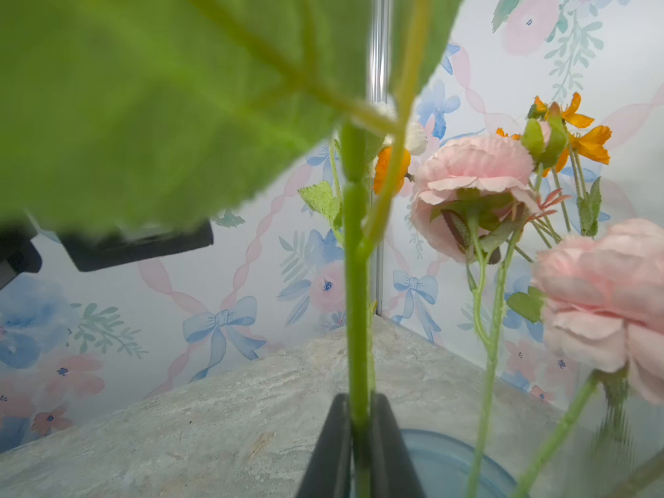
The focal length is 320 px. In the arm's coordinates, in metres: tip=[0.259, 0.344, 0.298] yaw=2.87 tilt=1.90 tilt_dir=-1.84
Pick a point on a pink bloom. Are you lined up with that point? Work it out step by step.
Pink bloom: pixel (653, 304)
Going straight down, the gripper lands: below the image
Gap right in the image ≈ 0.099 m
Gap up in the image ≈ 0.016 m
Image right, in the arm's axes = (cos(yaw), sin(yaw)) = (cos(2.87), sin(2.87)) = (-0.963, 0.268)
Image up, in the arm's axes = (-sin(yaw), cos(yaw)) = (-0.268, -0.963)
Move = gap right * image right + gap up * image up = 0.099 * (-0.963, 0.268) + 0.016 * (-0.268, -0.963) = (-0.100, 0.011) m
Goal = tip + move = (0.259, 0.344) + (-0.100, 0.011) = (0.159, 0.355) m
Length of the move = sqrt((-0.100)^2 + 0.011^2) = 0.101 m
Lined up (within 0.02 m)? 0.101 >= 0.02, so no
